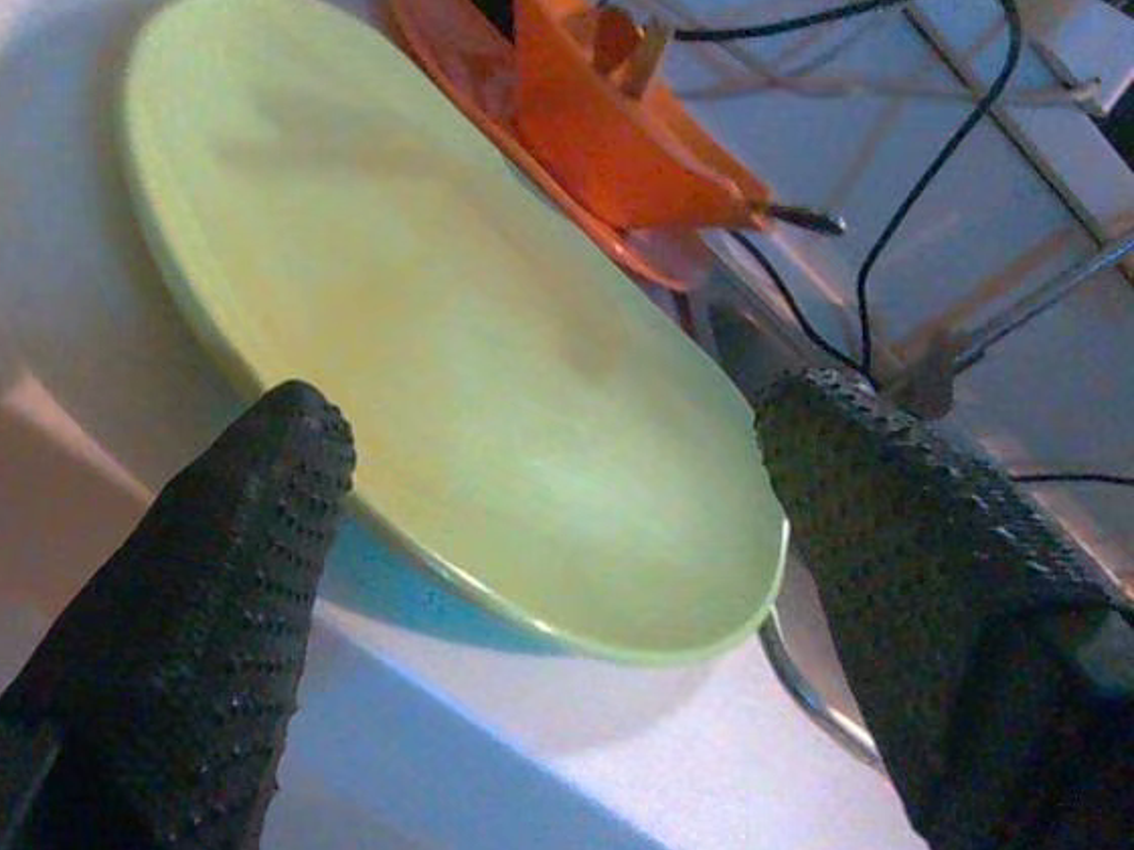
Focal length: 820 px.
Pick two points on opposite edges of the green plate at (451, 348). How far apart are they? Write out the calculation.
Real size ≈ 20.0 cm
Edge pixels: (135, 37), (744, 636)
Size in pixels = sqrt((744 - 135)^2 + (636 - 37)^2) = 854 px
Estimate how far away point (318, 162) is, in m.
0.24
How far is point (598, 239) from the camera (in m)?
0.39
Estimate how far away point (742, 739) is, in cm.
20.6
